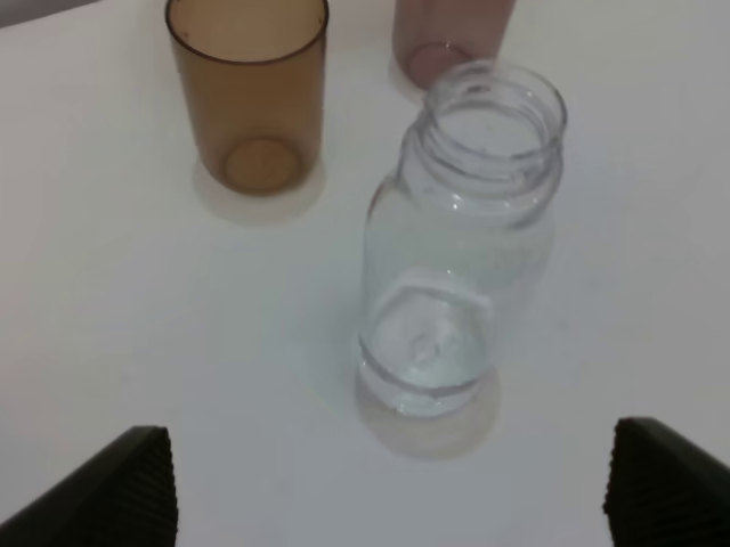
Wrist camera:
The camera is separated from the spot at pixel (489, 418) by 31 cm.
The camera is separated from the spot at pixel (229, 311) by 33 cm.
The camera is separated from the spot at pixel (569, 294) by 35 cm.
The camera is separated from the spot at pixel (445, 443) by 30 cm.
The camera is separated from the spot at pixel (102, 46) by 44 cm.
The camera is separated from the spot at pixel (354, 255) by 35 cm.
